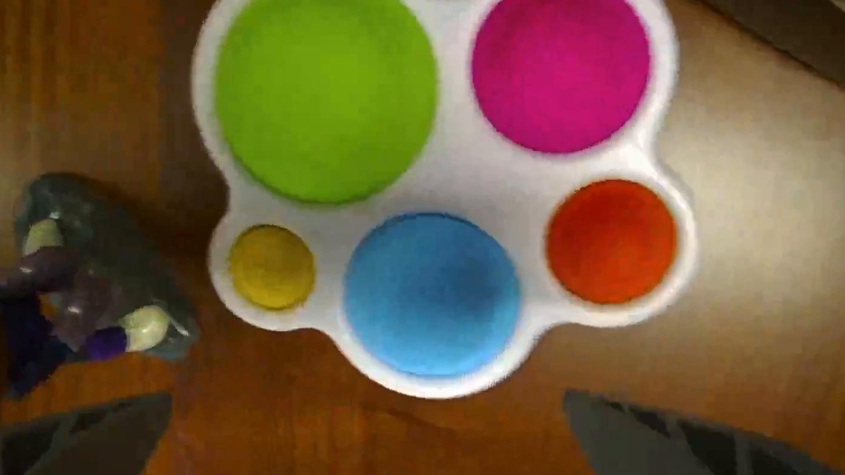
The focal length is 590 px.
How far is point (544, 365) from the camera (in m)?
0.167
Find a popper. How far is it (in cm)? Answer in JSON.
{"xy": [441, 167], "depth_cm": 15.2}
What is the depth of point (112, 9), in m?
0.165
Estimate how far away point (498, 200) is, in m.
0.152
